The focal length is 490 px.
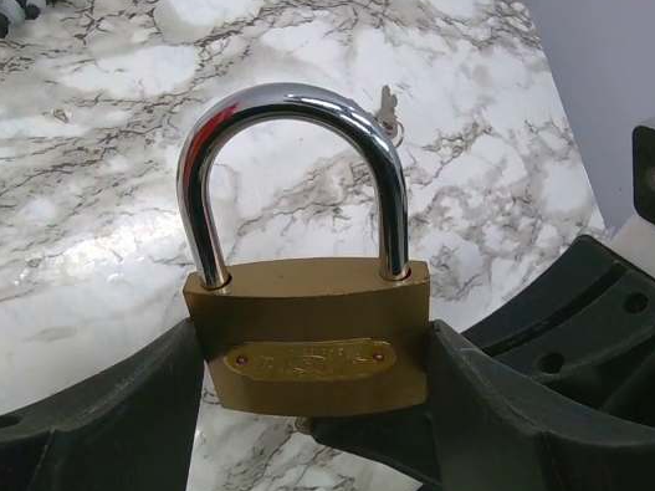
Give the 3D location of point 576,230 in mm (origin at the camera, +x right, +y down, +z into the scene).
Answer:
(257, -15, 498)

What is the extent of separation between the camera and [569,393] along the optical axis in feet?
0.521

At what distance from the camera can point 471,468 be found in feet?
0.310

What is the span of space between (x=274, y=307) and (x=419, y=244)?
23.9cm

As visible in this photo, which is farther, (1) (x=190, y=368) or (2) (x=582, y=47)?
(2) (x=582, y=47)

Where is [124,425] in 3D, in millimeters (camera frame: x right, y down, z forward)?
(-37, 33, 87)

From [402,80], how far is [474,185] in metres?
0.105

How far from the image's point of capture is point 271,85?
0.376 ft

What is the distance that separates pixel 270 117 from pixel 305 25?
24.6cm

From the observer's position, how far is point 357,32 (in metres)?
0.360

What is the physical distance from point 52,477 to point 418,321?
0.306 feet

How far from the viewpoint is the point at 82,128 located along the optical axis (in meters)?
0.233

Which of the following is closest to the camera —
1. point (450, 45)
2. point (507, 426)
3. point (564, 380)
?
point (507, 426)

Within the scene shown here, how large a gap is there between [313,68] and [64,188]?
0.581ft

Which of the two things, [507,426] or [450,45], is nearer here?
[507,426]

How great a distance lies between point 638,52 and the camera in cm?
50.2

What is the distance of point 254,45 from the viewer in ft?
0.991

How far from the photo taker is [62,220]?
0.719 ft

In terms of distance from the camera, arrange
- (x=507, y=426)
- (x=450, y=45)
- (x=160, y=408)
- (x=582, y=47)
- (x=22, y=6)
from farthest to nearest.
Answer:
1. (x=582, y=47)
2. (x=450, y=45)
3. (x=22, y=6)
4. (x=160, y=408)
5. (x=507, y=426)

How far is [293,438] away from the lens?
26.3 cm

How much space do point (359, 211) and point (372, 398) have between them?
7.72 inches

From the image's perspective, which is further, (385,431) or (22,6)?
(22,6)

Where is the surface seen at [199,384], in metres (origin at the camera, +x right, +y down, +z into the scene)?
(-0.036, 0.039, 0.135)
